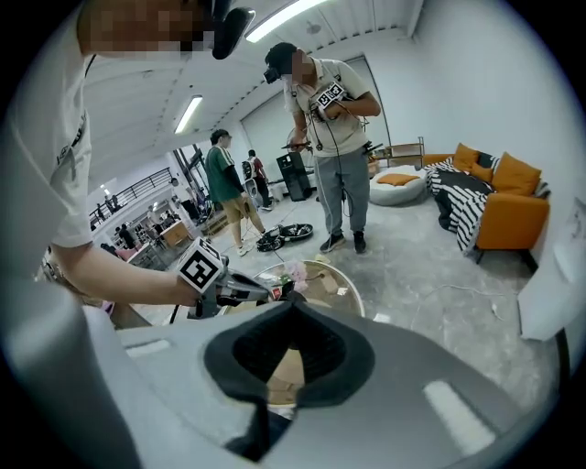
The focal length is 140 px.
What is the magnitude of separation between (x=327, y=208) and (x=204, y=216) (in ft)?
9.578

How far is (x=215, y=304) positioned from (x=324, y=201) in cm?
112.3

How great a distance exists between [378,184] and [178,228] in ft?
14.229

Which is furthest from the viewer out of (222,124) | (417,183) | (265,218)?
(222,124)

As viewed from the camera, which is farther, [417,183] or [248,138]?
[248,138]

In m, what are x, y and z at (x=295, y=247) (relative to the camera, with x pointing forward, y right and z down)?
(1.657, 0.010, 0.182)

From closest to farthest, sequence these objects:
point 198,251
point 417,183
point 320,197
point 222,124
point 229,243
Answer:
point 198,251
point 320,197
point 417,183
point 229,243
point 222,124

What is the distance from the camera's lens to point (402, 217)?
1398mm

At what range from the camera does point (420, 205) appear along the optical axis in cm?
144.0

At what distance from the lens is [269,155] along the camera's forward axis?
3.807 meters

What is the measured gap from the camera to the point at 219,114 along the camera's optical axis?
297.8 cm

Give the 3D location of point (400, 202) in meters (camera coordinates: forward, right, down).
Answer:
(1.604, 1.457, -0.410)

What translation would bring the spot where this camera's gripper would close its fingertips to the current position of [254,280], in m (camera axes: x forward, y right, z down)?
(0.218, -0.093, 0.066)

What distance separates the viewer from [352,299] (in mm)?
449

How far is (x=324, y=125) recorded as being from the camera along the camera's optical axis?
757 millimetres

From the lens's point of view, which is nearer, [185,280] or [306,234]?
[185,280]

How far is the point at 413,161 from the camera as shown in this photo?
2.027 m

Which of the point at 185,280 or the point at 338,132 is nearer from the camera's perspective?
the point at 185,280

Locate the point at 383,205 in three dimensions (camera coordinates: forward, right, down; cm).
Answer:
(176.0, 126.8, -38.7)

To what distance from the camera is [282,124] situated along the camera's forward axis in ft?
10.115

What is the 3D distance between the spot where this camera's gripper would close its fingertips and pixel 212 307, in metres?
0.229

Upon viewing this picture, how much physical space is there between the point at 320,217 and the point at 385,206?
95.7cm

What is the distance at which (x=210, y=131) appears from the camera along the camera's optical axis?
141.86 inches

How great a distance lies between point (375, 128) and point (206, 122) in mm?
4466

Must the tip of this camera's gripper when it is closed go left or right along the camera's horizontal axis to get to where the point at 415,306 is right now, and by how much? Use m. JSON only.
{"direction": "right", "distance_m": 0.768}

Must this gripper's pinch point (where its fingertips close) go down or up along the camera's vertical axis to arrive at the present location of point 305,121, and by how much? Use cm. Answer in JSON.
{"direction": "up", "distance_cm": 85.9}

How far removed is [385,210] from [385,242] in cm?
69.6
